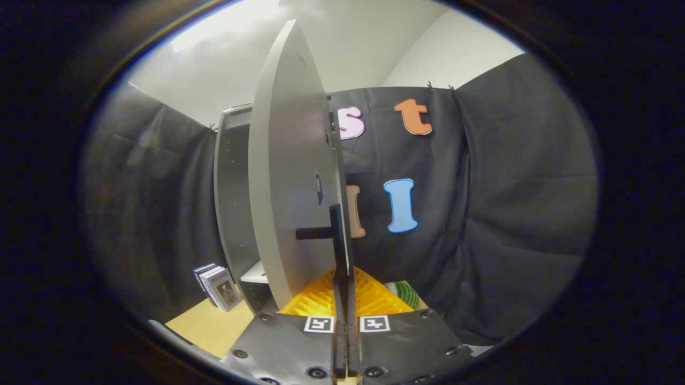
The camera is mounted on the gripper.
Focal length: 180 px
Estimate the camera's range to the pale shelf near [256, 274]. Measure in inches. Estimated at 18.2 inches.
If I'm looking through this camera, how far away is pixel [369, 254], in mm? Depth: 901 millimeters.
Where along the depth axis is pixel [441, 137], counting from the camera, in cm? Pixel [441, 137] sits about 77.1 centimeters away.
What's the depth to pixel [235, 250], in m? Around 0.443 meters.
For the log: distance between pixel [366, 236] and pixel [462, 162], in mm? The distance is about 671 millimeters.
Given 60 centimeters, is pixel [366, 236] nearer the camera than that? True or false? False.
